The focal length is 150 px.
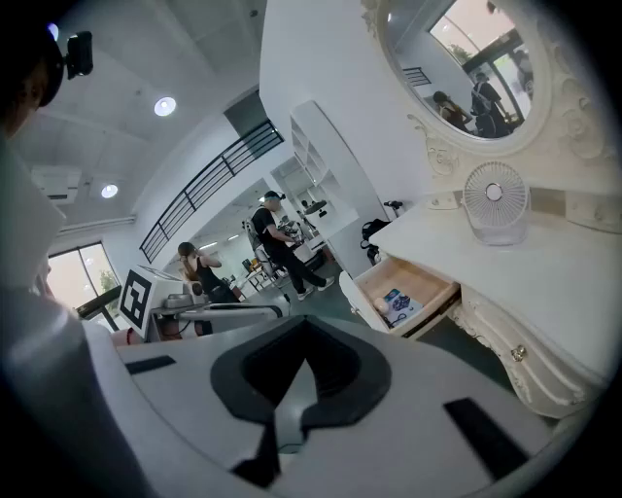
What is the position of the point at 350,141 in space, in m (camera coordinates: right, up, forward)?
(0.339, 0.871, 1.048)

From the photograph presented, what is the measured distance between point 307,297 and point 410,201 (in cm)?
196.0

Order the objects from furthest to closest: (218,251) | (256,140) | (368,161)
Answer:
(218,251)
(256,140)
(368,161)

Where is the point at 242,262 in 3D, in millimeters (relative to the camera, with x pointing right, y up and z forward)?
(-2246, -528, 4671)

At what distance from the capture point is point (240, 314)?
0.442 feet

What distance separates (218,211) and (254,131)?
8.036 ft

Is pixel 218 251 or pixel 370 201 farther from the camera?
pixel 218 251

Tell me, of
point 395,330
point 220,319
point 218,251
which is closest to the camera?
point 220,319

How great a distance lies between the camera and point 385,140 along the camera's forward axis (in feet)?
2.295

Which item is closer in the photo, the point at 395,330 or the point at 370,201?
the point at 395,330

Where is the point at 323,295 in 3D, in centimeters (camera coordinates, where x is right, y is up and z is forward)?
(19.9, -71.2, 207.8)

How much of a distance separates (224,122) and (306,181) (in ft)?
9.863

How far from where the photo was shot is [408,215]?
2.148 feet

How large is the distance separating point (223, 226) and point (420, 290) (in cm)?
515.7

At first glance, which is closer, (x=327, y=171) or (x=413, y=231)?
(x=413, y=231)

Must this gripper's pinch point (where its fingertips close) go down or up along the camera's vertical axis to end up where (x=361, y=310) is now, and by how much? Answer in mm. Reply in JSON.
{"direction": "down", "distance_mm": 138}

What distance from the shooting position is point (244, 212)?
4.417m

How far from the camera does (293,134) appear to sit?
56.99 inches

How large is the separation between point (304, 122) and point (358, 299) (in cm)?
145.4

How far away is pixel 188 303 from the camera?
14.0 centimetres

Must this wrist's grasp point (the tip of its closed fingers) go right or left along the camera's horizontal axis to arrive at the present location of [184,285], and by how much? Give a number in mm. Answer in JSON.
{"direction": "left", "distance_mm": 158}

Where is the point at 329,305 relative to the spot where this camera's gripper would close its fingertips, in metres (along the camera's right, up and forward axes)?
(0.264, -0.694, 1.656)

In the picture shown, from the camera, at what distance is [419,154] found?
0.542 meters

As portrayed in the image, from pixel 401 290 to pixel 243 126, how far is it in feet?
16.553

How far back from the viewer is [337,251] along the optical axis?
135.0cm

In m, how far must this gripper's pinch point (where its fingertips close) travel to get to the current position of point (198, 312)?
0.117

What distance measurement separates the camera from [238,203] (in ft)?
12.926
